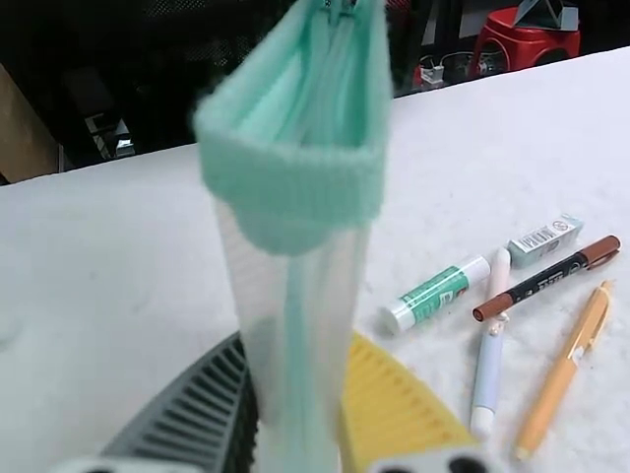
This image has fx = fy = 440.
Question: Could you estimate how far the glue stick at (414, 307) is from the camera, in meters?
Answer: 0.284 meters.

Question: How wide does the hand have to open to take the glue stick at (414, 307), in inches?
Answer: 0.7 inches.

